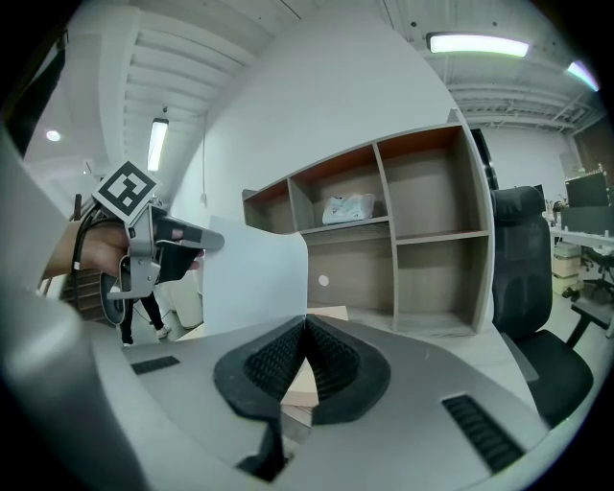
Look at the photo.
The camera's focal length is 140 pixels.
What distance is the point at (433, 199) from the camera at?

Around 14.1 inches.

Give me the difference in range between the point at (200, 304) and the point at (386, 199), the first being farther.

Around 39.1 inches.

camera distance: the point at (341, 186) less than the point at (308, 304)?

Yes.

